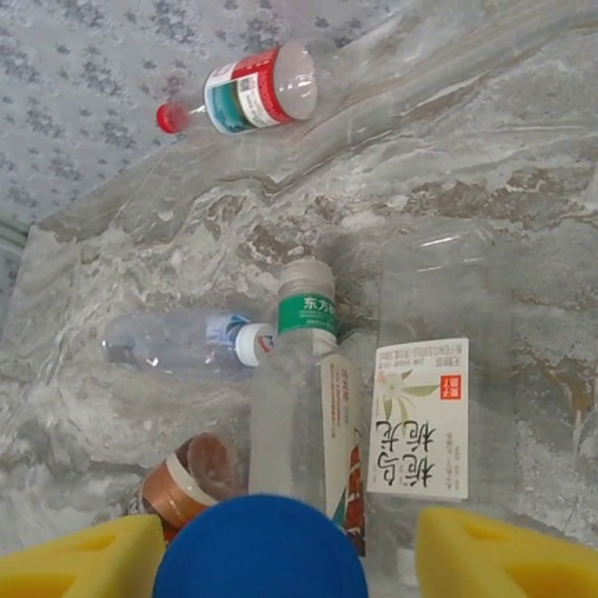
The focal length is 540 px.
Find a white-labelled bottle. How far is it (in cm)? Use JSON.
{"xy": [188, 341], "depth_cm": 41.6}
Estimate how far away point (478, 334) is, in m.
0.327
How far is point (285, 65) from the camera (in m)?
0.453
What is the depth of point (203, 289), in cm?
50.8
